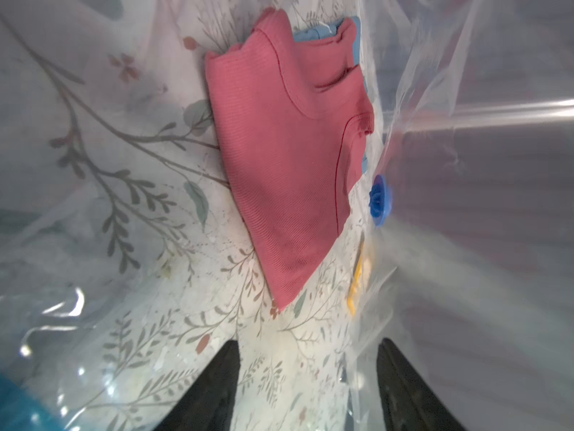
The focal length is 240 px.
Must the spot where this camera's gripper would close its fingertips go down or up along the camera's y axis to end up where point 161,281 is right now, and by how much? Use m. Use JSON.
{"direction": "up", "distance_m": 0.021}

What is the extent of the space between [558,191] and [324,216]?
1.875 feet

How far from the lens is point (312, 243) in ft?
0.70

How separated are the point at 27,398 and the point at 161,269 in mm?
53

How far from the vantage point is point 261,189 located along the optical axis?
0.534 ft

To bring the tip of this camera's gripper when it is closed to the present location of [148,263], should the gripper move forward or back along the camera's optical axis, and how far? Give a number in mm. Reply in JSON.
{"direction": "forward", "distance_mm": 20}

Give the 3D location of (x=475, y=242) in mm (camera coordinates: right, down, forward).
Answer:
(412, 55, 492)

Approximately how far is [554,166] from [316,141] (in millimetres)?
602

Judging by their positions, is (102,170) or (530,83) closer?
(102,170)

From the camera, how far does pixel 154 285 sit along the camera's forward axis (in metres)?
0.12

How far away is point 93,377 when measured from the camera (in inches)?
3.97

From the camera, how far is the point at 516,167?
1.632 feet

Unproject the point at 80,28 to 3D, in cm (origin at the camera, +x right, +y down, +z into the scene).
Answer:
(-6.9, -5.9, 8.8)

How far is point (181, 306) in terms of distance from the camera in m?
0.13

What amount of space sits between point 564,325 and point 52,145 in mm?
686

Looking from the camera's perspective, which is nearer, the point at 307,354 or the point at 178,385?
the point at 178,385

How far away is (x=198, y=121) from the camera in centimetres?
13.1

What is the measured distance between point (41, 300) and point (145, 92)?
0.08 meters

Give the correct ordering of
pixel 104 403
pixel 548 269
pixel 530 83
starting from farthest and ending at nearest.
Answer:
1. pixel 530 83
2. pixel 548 269
3. pixel 104 403

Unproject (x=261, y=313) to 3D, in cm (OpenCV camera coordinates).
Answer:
(-1.9, 7.4, 19.7)

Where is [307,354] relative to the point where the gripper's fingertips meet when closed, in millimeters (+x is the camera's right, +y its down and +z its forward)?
(17, 104, 191)

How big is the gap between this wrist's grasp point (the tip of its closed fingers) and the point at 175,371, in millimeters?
81

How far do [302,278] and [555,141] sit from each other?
2.190ft

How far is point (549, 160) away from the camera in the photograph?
47.2 cm

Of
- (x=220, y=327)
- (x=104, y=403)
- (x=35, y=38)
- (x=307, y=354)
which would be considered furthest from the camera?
(x=307, y=354)

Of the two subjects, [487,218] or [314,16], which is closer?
[314,16]

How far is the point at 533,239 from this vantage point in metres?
0.45
